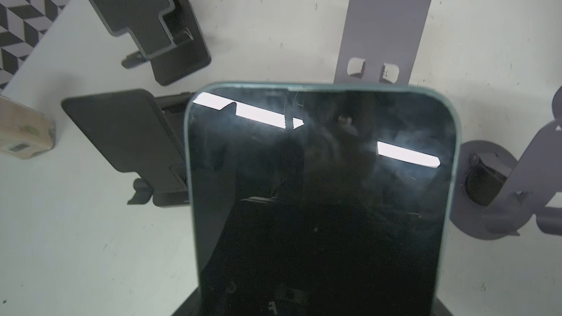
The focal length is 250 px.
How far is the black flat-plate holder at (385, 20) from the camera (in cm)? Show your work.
Actual size ~ 5.6 cm
Opposite edges: (344, 24), (420, 39)
Size in pixels = sqrt((420 - 344)**2 + (39 - 24)**2) = 77 px
Distance = focal length * actual size / size in pixels = 250 * 5.6 / 77 = 18.2 cm
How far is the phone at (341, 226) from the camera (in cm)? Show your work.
Actual size ~ 6.9 cm
Opposite edges: (194, 225), (443, 227)
Size in pixels = sqrt((443 - 194)**2 + (227 - 225)**2) = 249 px
Distance = focal length * actual size / size in pixels = 250 * 6.9 / 249 = 6.9 cm
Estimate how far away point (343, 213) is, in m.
0.07
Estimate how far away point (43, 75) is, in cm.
34.5
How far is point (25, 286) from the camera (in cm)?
25.5
